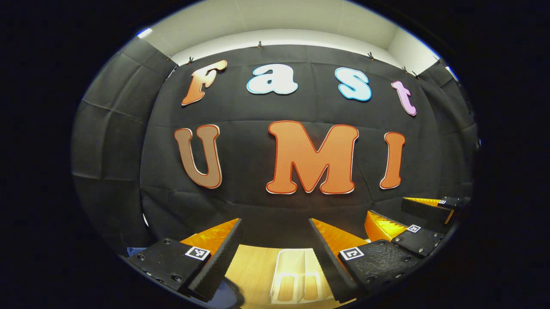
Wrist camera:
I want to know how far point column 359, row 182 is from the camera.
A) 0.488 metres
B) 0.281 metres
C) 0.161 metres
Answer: A) 0.488 metres
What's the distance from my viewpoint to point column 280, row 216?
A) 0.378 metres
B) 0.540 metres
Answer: B) 0.540 metres
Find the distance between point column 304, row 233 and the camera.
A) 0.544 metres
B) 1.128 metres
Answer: A) 0.544 metres
